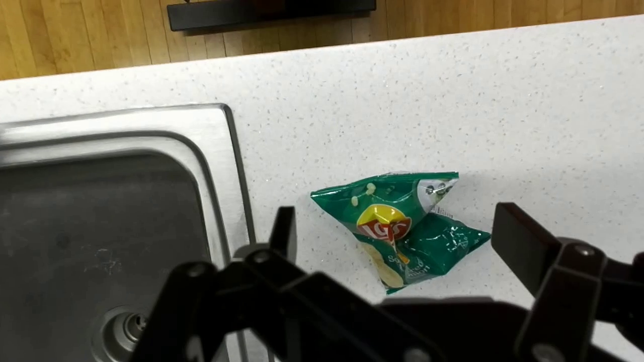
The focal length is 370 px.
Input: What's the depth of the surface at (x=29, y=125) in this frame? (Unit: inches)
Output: 13.8 inches
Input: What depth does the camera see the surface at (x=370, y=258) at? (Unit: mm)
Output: 400 millimetres
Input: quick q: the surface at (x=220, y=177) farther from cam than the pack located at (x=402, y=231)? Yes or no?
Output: yes
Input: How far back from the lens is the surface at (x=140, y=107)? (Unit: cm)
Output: 35.8 centimetres
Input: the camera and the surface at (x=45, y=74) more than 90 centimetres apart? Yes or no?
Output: yes
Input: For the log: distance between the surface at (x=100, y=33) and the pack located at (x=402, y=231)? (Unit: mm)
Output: 1234 millimetres
